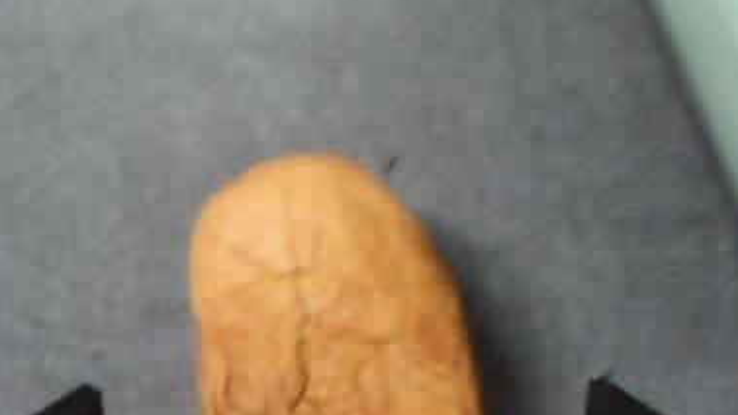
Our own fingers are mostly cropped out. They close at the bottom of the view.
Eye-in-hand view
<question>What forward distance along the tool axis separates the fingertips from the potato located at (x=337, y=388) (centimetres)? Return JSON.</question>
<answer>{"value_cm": 1.5}</answer>
